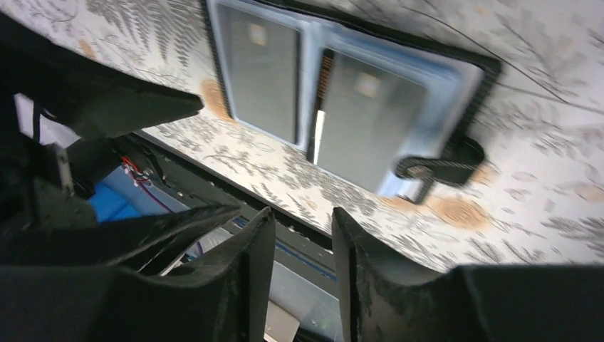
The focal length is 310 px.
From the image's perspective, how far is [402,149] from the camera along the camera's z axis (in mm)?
164

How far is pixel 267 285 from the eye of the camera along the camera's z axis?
0.418ft

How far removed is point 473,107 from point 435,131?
0.019 meters

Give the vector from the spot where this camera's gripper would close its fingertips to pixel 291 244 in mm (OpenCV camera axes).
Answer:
(-15, 67, 228)

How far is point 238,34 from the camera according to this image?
0.172 meters

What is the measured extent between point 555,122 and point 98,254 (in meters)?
0.189

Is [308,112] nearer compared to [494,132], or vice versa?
[494,132]

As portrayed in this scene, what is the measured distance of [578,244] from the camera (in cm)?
16.0

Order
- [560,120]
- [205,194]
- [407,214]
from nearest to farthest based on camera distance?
1. [560,120]
2. [407,214]
3. [205,194]

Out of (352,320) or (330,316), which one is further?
(330,316)

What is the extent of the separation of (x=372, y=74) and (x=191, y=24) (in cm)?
13.0

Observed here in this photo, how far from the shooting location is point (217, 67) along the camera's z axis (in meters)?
0.207

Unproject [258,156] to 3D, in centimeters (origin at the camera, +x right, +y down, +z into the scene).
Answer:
(-4.1, -1.6, 27.2)

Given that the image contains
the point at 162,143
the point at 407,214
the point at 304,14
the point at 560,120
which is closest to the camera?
the point at 560,120

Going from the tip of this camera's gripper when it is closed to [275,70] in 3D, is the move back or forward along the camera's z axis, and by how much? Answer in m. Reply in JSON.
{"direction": "forward", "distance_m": 0.028}

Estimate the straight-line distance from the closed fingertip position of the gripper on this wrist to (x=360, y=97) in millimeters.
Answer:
64

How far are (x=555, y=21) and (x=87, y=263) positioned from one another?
0.185 m

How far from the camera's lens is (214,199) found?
1.330 ft

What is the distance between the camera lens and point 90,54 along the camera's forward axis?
12.11 inches

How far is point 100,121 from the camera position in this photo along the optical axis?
18.1 centimetres

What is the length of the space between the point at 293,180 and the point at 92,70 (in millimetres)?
161

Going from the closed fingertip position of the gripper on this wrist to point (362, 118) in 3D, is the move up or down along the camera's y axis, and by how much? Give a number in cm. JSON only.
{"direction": "up", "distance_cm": 4.8}

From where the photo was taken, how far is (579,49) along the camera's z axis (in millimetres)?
105

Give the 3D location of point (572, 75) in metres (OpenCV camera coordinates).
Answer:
(0.098, -0.036, 0.112)

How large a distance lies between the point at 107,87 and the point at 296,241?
10.02 inches

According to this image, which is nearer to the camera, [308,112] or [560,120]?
[560,120]

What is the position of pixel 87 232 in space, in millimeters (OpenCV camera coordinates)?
(-84, 23, 119)
